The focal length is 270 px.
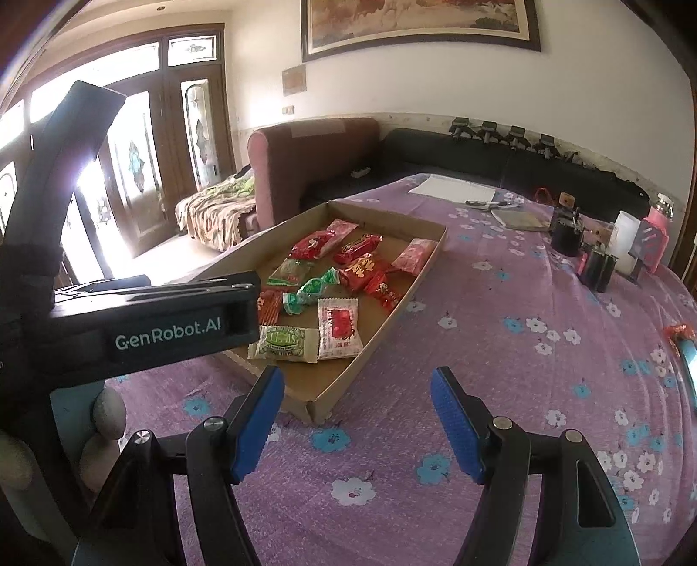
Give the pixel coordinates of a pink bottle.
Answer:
[656, 235]

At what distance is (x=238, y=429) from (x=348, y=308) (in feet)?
0.627

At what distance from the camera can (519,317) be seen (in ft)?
0.831

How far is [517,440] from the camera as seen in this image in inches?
2.38

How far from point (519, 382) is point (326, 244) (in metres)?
0.272

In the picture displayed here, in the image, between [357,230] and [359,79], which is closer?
[357,230]

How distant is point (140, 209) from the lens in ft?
6.743

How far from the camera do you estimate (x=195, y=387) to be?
0.189 metres

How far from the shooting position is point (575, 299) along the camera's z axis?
267 millimetres

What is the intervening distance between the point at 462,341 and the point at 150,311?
0.776ft

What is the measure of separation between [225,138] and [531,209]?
3369mm

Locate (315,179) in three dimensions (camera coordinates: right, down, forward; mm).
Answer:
(-237, -703, 1445)

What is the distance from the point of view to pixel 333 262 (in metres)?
0.335

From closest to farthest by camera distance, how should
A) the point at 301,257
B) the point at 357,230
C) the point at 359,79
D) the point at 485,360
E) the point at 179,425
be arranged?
1. the point at 179,425
2. the point at 485,360
3. the point at 301,257
4. the point at 357,230
5. the point at 359,79

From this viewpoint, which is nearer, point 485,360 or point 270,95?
point 485,360

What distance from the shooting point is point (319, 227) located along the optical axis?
419mm

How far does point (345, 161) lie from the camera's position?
155.3 centimetres

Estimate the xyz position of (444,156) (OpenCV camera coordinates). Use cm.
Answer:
(52.6, -85.4, 137.2)
